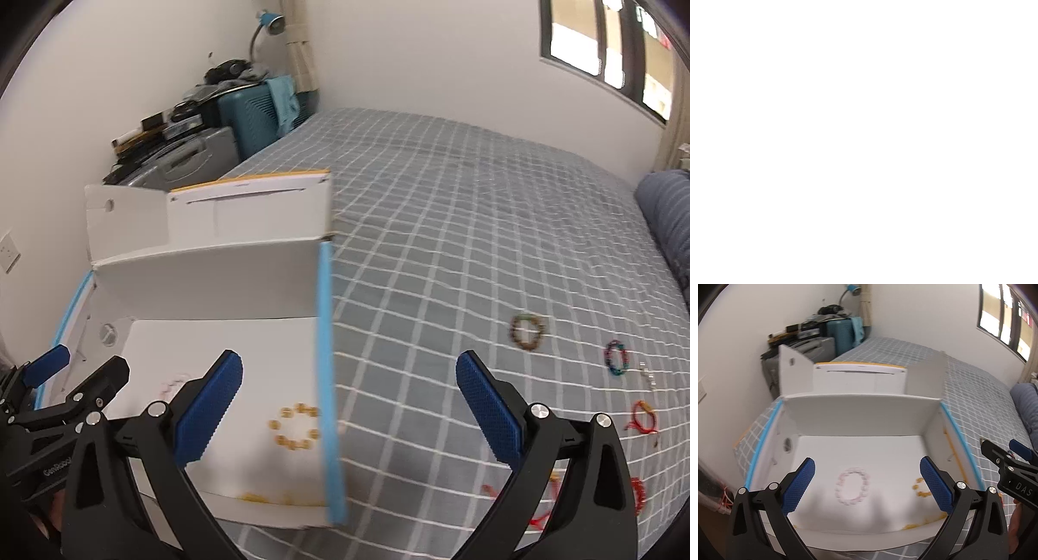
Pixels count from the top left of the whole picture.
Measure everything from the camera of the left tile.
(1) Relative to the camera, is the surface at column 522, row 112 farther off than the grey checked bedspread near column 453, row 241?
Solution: yes
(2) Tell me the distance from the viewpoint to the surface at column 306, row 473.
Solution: The camera is 20 centimeters from the surface at column 306, row 473.
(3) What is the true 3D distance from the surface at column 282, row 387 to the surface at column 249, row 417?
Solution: It comes to 5 centimeters.
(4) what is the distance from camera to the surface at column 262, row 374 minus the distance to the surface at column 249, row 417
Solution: The surface at column 262, row 374 sits 4 centimeters further back.
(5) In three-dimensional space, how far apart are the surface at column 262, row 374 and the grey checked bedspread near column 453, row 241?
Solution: They're about 37 centimeters apart.
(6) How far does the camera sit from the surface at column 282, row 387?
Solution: 26 centimeters.
